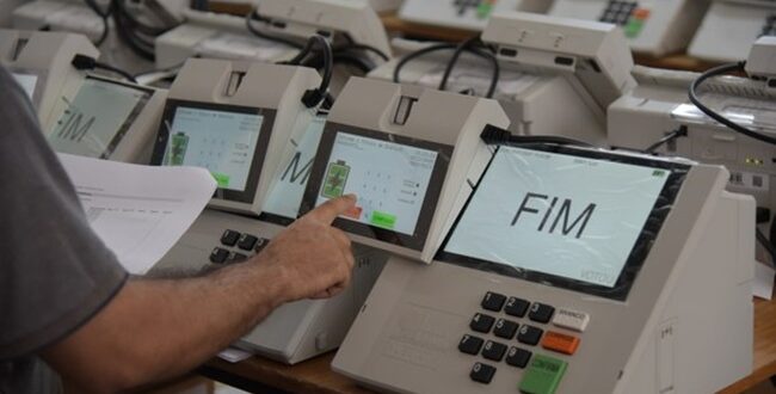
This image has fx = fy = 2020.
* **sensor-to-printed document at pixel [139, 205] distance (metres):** 2.12
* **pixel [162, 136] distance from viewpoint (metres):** 2.39
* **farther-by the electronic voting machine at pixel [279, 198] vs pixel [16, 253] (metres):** 0.54
